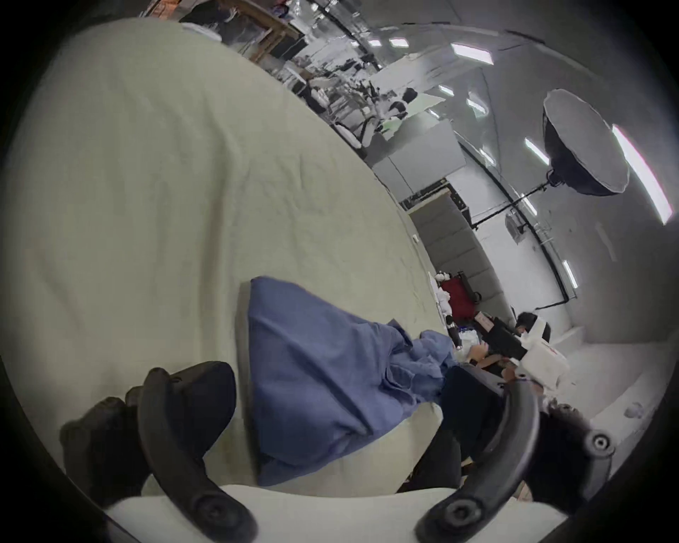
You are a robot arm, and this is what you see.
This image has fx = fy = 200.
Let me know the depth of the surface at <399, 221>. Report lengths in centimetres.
91.4 centimetres

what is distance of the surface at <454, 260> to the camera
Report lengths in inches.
44.4 inches

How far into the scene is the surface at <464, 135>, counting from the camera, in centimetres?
649.3 centimetres

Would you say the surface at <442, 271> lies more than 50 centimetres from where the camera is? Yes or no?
yes

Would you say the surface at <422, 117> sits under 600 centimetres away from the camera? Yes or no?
yes

